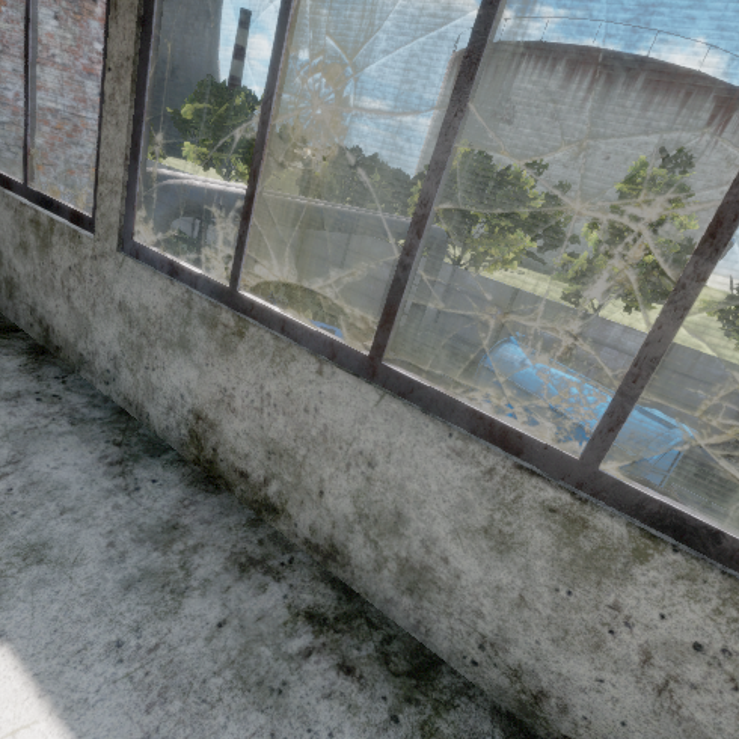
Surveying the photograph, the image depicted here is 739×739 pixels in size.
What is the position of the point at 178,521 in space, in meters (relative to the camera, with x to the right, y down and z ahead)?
(-0.78, 0.62, 1.88)

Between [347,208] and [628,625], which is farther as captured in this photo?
[347,208]

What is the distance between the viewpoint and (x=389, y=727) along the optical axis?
4.65 feet

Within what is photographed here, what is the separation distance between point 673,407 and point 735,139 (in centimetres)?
8090

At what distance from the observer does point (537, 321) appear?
20.7m

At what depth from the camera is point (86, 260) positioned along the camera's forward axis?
7.94 ft

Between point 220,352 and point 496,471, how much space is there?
1.21m

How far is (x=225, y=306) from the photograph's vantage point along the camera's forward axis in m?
1.98

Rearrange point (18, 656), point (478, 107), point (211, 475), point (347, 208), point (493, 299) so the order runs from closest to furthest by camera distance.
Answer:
1. point (18, 656)
2. point (211, 475)
3. point (347, 208)
4. point (493, 299)
5. point (478, 107)

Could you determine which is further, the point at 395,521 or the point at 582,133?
the point at 582,133

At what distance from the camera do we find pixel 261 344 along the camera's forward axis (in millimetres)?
1890

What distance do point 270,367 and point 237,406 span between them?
0.28m

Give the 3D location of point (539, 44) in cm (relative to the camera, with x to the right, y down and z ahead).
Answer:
(2451, -4786, 7504)

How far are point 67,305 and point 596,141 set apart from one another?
8641 cm

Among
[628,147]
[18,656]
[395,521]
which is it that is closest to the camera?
[18,656]

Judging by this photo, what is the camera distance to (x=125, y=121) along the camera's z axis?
2.08 meters

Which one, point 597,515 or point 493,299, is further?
point 493,299

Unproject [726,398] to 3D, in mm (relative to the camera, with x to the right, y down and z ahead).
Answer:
(12331, 1052, 18153)

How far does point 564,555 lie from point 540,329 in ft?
66.9

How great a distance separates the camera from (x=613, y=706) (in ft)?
4.70

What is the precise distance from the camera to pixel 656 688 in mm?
1367

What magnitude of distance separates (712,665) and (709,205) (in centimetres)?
9999

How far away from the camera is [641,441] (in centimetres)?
1198
